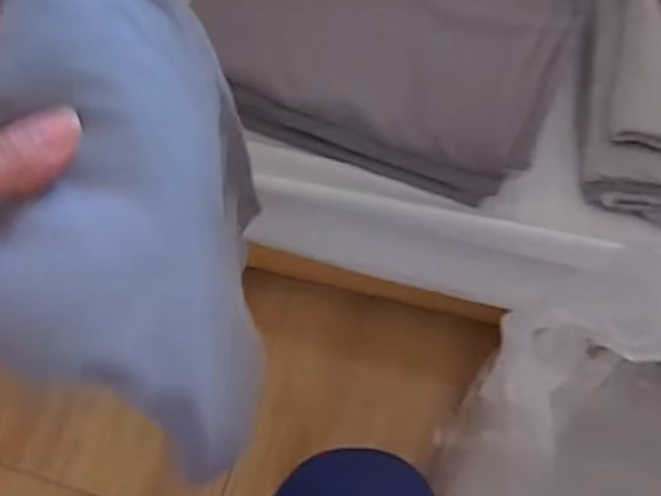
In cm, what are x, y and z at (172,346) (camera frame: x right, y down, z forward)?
(-5.9, 3.7, 29.1)

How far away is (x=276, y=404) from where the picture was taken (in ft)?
2.430

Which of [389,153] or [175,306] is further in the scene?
[389,153]

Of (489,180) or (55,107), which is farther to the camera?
(489,180)

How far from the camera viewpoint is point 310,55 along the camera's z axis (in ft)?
1.874

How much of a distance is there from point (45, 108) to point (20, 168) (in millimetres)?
24

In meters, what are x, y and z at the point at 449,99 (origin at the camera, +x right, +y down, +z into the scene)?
(0.082, -0.103, 0.530)

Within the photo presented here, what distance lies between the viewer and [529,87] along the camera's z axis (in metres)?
0.531

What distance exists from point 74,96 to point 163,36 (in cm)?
6.2

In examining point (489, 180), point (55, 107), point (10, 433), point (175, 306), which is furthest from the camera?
point (10, 433)

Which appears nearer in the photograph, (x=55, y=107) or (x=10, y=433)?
(x=55, y=107)

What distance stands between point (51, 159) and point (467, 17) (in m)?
0.382

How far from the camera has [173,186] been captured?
296 millimetres

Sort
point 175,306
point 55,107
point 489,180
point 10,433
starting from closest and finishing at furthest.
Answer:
1. point 55,107
2. point 175,306
3. point 489,180
4. point 10,433

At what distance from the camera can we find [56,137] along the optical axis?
259 mm

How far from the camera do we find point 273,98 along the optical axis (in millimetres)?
566

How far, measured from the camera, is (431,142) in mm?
535

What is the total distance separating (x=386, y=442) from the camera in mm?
745

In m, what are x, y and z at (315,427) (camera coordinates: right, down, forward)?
(-0.014, 0.170, 0.744)

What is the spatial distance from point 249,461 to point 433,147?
35.8cm

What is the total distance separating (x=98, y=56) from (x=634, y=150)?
39.7cm

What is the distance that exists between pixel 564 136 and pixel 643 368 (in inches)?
6.99

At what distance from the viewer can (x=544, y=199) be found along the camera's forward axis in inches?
22.62
